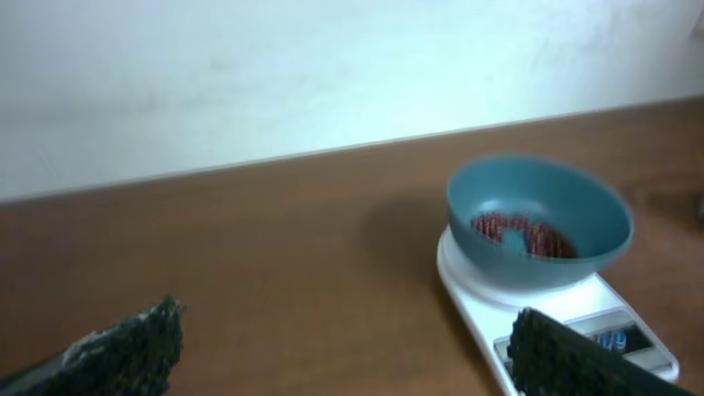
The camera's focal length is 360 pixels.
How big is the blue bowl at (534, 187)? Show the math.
Physical size ≈ 16.4 cm
Opposite edges: (450, 222), (633, 222)
Size in pixels = 633 - 450 = 183 px
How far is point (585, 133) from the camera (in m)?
0.66
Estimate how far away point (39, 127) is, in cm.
52.0
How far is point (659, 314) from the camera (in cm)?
36.1
